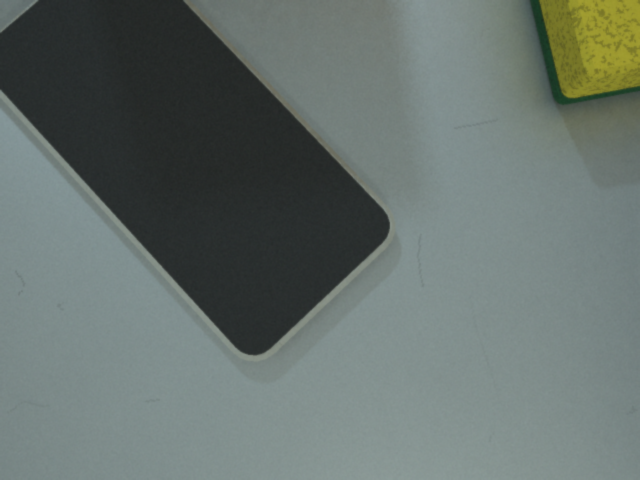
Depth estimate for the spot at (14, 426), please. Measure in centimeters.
20 centimetres
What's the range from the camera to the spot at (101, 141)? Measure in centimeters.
21 centimetres
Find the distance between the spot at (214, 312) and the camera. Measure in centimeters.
20 centimetres
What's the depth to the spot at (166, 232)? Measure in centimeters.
20 centimetres
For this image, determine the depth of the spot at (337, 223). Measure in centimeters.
20 centimetres
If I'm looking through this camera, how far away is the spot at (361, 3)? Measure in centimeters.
22 centimetres
